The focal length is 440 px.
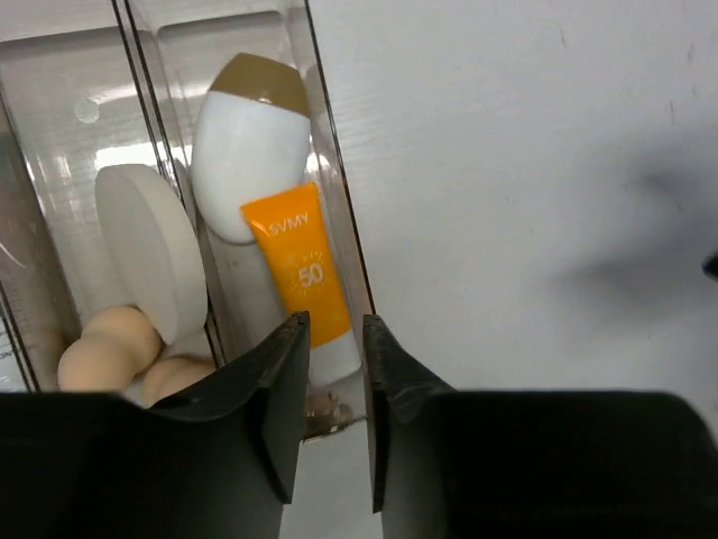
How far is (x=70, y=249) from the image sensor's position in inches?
9.48

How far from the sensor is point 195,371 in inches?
9.38

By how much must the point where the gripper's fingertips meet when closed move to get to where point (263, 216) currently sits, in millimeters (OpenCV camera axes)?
(-41, -48, 87)

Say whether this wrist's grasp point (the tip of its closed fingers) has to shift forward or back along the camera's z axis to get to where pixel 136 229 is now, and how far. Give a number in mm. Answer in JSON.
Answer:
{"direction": "forward", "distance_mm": 46}

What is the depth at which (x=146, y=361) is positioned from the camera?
0.740 feet

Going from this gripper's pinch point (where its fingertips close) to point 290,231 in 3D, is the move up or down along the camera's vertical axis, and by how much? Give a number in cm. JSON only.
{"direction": "up", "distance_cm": 4.0}

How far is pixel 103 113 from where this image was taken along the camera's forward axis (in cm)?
23.7

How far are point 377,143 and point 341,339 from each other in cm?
12.4

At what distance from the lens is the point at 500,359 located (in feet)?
1.005

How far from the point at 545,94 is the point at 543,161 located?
0.043 metres

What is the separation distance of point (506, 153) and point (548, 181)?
0.120ft

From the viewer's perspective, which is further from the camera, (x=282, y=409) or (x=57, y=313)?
(x=57, y=313)

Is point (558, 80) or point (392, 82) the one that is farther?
point (558, 80)

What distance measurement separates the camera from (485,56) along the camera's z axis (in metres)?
0.278

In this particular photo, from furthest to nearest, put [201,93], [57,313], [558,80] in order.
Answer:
[558,80], [201,93], [57,313]

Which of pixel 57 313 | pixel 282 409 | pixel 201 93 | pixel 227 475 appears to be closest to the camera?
pixel 227 475

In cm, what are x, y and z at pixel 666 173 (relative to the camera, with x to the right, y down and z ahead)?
(23.0, -7.3, 31.7)

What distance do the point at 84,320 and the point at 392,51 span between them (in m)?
0.239

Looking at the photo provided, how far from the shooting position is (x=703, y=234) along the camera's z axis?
12.98 inches

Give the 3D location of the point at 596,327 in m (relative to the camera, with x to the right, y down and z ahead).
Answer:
(0.180, 0.039, 0.320)

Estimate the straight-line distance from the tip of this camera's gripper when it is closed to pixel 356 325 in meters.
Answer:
0.134

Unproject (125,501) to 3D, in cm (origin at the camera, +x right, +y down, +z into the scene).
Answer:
(-2.1, 2.1, 4.1)

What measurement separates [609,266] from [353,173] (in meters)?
0.199

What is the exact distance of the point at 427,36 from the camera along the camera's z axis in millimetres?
269

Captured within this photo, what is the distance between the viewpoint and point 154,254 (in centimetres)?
19.0

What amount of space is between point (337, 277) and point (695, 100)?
29.2 cm

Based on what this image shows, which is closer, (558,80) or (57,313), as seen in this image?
(57,313)
